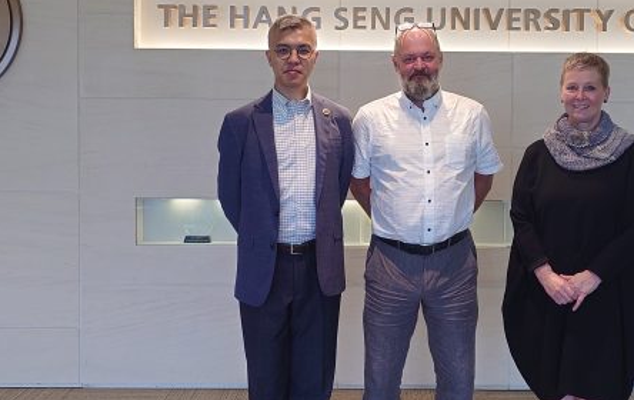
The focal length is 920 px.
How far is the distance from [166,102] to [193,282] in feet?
3.19

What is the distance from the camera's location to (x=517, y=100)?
481 cm

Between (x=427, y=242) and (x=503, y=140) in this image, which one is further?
(x=503, y=140)

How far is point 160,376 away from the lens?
16.4 ft

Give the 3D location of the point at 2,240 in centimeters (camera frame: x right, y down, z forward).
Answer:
(-167, 21, 495)

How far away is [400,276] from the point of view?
3.52 m

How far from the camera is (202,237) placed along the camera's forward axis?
4986mm

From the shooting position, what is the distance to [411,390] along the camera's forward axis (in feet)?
16.3

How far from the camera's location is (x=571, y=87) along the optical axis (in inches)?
124

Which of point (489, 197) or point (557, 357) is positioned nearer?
point (557, 357)

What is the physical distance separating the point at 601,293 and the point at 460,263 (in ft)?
1.88

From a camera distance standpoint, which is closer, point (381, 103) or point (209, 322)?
point (381, 103)

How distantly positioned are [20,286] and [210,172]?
1.18 meters

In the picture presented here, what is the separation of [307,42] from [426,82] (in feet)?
1.59

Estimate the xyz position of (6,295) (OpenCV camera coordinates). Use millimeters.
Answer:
(-1650, 503, 4977)

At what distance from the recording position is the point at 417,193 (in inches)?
137

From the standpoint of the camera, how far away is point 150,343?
4993 mm

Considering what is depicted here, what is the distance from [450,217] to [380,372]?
2.19 feet

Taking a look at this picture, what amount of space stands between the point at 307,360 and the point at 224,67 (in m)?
1.93

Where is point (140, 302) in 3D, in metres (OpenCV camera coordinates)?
(-0.94, 0.54, 4.97)

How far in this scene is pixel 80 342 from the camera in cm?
499
